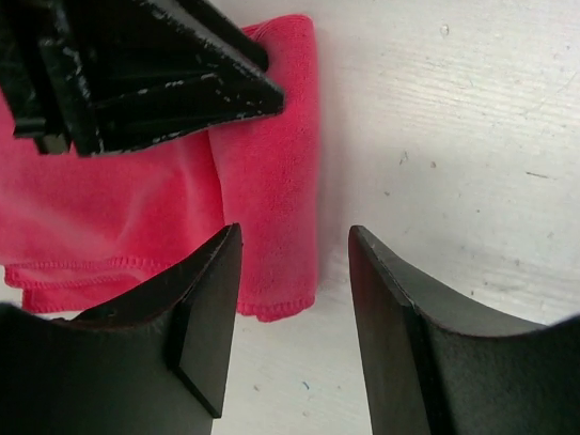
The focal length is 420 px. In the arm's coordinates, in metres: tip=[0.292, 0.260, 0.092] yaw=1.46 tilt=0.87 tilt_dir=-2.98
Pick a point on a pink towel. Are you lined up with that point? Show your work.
Pink towel: pixel (77, 229)
Where the gripper would land, going straight down: (341, 211)
Offset right in the picture ≈ -0.153 m
Offset up in the picture ≈ -0.013 m
Picture right, in the arm's axes = (cos(yaw), sin(yaw)) = (cos(1.46), sin(1.46)) = (0.111, 0.994)
Picture up, in the arm's axes = (-sin(yaw), cos(yaw)) = (-0.994, 0.111)
Move = offset right × picture right + offset up × picture up = -0.153 × (0.111, 0.994) + (-0.013) × (-0.994, 0.111) = (-0.004, -0.154) m
Target = tip + move = (0.292, 0.260) + (-0.004, -0.154) = (0.288, 0.106) m
Length of the move = √((-0.004)² + (-0.154)²) = 0.154 m
Lined up (within 0.02 m)? 0.154 ≥ 0.02, so no
